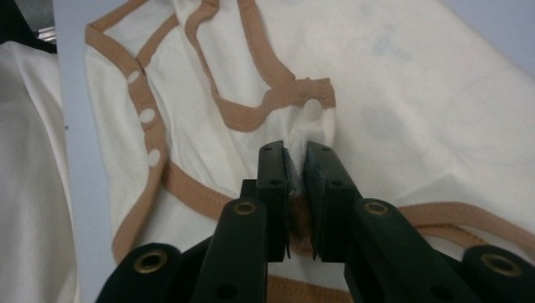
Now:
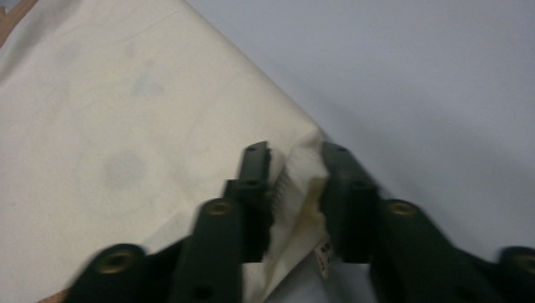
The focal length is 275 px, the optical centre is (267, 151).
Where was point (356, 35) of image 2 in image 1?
out of view
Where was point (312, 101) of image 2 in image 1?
out of view
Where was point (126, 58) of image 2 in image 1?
[363, 16]
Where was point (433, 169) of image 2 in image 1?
out of view
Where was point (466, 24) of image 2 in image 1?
out of view
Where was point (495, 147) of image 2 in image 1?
out of view
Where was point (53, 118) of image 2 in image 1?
[293, 54]
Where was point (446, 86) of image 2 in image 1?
out of view
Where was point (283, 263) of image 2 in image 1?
out of view
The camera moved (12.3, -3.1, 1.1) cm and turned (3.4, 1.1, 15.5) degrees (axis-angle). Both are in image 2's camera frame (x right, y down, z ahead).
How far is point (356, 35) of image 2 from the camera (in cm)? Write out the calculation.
Same point in image 1: out of view, so can't triangulate
Depth by eye ~ 14.7 cm
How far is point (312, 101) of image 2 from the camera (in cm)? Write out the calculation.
Same point in image 1: out of view, so can't triangulate
Depth by eye ~ 13.2 cm
